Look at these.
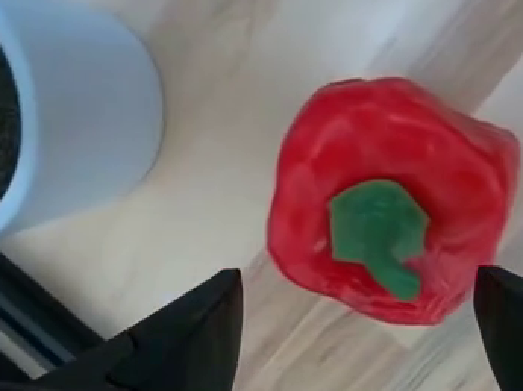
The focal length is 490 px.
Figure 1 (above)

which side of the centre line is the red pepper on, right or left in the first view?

Right.

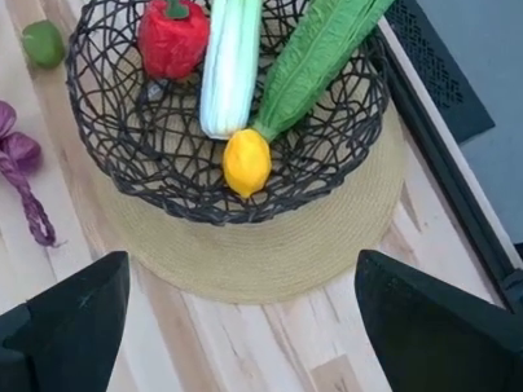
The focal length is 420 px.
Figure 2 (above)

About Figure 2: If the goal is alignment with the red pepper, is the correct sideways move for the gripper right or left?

Left.

